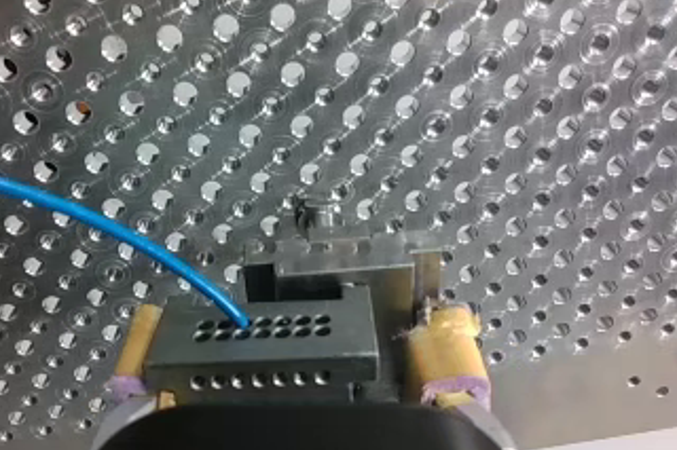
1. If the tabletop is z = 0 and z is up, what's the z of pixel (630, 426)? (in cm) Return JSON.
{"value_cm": 0.0}
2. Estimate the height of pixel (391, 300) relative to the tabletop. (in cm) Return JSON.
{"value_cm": 12.5}
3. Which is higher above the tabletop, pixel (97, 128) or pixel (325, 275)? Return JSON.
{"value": "pixel (325, 275)"}
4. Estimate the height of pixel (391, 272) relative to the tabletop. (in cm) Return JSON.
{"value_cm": 12.4}
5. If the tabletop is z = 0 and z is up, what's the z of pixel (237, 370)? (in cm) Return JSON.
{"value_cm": 14.4}
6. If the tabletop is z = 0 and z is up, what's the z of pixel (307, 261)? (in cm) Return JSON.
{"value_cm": 12.0}
